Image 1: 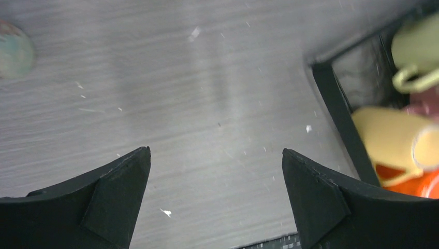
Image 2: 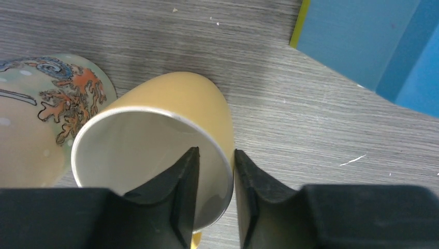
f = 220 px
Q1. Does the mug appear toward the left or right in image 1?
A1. right

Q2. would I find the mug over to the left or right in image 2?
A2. left

